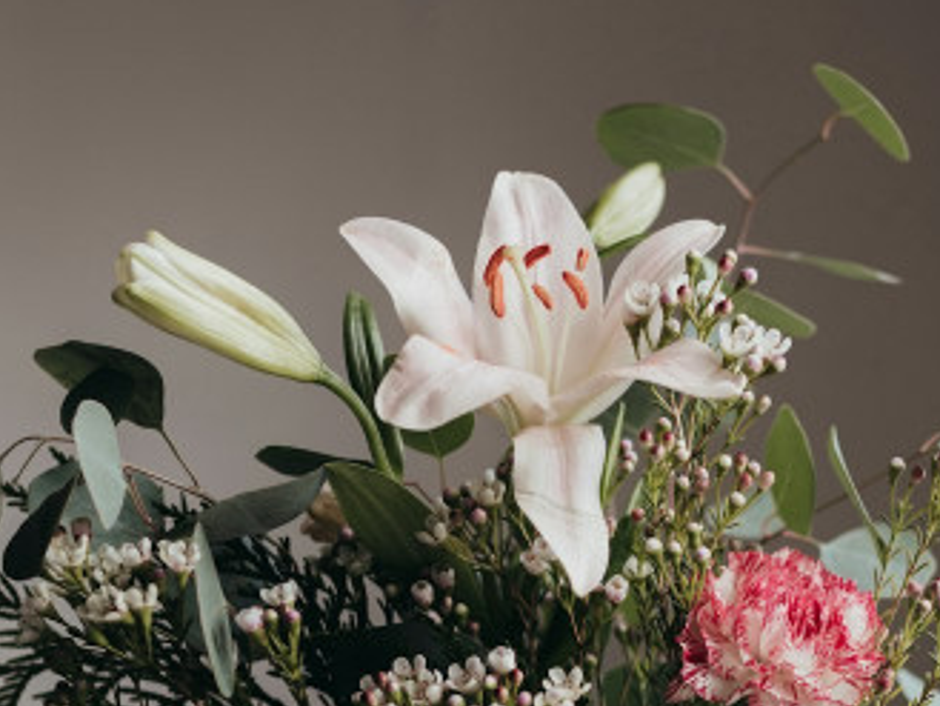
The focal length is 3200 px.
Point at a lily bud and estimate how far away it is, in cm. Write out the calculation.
Pixel: (212, 310)
Edges: (118, 258), (324, 370)
Size in the image = sqrt((324 - 118)**2 + (370 - 258)**2) = 234 px
Physical size ~ 8.1 cm
Depth = focal length * physical size / size in the image = 3200 * 8.1 / 234 = 110.8 cm
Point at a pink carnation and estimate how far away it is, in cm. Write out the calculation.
Pixel: (781, 641)
Edges: (687, 624), (884, 661)
Size in the image = sqrt((884 - 687)**2 + (661 - 624)**2) = 200 px
Physical size ~ 6.9 cm
Depth = focal length * physical size / size in the image = 3200 * 6.9 / 200 = 110.4 cm
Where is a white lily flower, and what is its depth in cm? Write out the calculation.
Pixel: (535, 347)
Edges: (401, 221), (607, 567)
Size in the image = sqrt((607 - 401)**2 + (567 - 221)**2) = 403 px
Physical size ~ 14.0 cm
Depth = focal length * physical size / size in the image = 3200 * 14.0 / 403 = 111.2 cm
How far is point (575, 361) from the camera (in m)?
1.128
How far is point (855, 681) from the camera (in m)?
1.105
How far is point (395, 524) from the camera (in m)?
1.135
